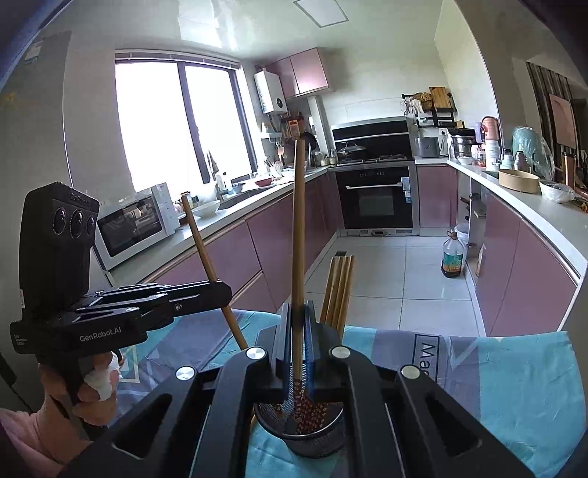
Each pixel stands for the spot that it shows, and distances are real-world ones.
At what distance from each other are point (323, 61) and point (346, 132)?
0.95 m

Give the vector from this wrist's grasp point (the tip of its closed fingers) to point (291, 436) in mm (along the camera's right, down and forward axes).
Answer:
(-4, 106, 6)

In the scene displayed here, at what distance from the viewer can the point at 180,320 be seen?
46.1 cm

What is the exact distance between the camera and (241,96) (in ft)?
6.33

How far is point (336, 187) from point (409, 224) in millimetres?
844

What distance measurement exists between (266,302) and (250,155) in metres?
1.64

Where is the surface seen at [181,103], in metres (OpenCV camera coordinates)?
(-0.934, -1.236, 1.362)

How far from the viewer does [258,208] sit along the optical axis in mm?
1252

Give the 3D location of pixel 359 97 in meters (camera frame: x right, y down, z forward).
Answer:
(0.748, -1.818, 2.088)

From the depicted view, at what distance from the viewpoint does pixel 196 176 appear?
5.312ft

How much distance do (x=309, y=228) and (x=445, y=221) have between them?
1377 millimetres

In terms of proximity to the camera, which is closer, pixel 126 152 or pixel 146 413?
pixel 146 413

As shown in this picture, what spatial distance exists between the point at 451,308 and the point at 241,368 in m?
1.51

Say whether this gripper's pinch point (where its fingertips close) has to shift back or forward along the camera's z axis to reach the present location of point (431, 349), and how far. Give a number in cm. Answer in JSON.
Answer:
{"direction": "forward", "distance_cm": 12.7}

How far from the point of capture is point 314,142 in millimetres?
2528

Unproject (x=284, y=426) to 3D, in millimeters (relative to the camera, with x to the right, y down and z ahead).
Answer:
(-9, 147, 152)

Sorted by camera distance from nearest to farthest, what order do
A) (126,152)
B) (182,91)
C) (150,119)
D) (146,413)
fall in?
1. (146,413)
2. (126,152)
3. (150,119)
4. (182,91)

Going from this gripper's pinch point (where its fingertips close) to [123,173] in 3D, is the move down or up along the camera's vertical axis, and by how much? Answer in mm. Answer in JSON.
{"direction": "up", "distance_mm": 507}

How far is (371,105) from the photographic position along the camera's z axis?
6.816ft

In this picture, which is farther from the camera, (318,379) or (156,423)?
(318,379)

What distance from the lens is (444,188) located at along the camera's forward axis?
5.672 ft

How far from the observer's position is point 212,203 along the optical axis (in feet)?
3.88

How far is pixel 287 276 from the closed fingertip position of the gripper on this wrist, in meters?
1.42

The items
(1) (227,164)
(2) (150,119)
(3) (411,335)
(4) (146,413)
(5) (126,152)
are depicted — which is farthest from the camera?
(1) (227,164)

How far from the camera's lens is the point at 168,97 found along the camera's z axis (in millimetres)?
1245

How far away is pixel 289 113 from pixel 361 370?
9.566 feet

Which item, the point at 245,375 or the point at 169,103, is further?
the point at 169,103
